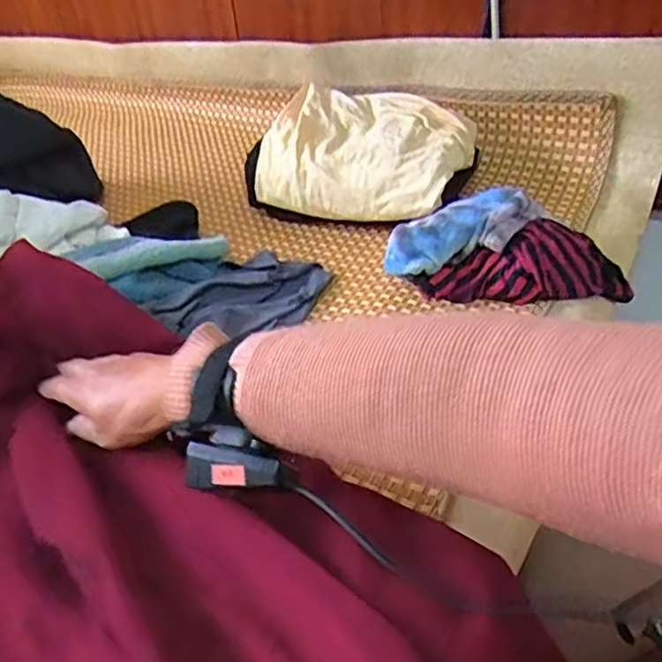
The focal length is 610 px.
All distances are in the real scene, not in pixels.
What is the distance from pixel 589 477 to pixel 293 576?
0.202 metres

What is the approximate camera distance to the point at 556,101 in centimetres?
79.3

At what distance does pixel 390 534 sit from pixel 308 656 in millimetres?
84

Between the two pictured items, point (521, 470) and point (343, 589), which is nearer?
point (521, 470)

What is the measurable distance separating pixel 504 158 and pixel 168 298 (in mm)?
512

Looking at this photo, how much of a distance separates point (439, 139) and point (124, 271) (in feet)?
1.323

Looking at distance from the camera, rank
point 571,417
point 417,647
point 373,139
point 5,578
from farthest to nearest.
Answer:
1. point 373,139
2. point 5,578
3. point 417,647
4. point 571,417

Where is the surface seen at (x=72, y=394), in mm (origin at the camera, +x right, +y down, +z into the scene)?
(-199, 49, 474)

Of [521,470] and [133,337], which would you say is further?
[133,337]

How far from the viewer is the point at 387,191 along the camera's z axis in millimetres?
722

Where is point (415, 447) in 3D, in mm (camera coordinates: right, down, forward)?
(43, 59, 310)

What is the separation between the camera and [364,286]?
26.73 inches

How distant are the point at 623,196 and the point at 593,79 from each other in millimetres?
151

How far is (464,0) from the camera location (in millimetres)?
797

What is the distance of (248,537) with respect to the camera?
0.394 m

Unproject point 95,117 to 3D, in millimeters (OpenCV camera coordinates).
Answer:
(-491, -445, 1282)

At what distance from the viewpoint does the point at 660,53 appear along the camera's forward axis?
710 millimetres

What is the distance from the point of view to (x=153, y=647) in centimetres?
35.6

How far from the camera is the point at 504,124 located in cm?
84.4

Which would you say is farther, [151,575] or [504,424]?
[151,575]

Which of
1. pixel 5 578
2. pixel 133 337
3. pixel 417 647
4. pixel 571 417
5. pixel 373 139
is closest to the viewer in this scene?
pixel 571 417

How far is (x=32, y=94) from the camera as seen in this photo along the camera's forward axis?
4.480ft

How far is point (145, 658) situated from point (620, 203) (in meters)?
0.718
